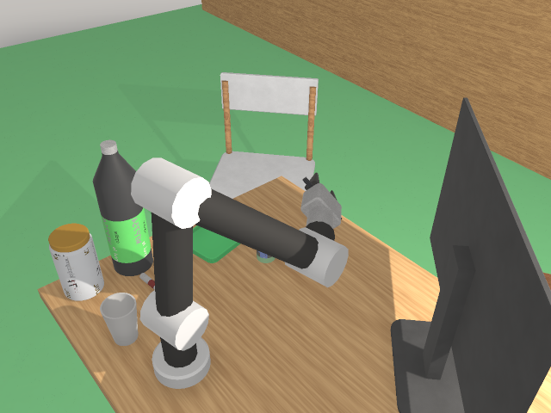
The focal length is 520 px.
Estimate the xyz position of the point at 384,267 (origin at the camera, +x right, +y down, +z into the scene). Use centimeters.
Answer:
(24.7, 13.7, 118.4)

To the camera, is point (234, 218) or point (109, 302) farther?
point (109, 302)

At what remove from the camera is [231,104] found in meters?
2.32

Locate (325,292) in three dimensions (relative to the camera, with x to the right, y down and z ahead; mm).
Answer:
(108, 184, 1122)

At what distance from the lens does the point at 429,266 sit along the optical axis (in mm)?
2520

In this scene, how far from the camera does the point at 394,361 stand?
96.8 cm

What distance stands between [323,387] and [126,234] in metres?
0.50

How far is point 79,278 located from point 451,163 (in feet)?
2.49

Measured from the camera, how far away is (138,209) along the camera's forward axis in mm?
1077

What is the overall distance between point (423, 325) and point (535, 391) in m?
0.48

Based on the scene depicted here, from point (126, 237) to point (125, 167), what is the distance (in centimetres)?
15.7

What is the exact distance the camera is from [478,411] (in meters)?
0.72

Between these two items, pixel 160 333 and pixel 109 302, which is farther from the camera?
pixel 109 302

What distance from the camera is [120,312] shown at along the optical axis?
3.334ft

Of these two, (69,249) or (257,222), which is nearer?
(257,222)

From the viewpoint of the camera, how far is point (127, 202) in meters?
1.05

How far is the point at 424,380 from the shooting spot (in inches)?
36.83

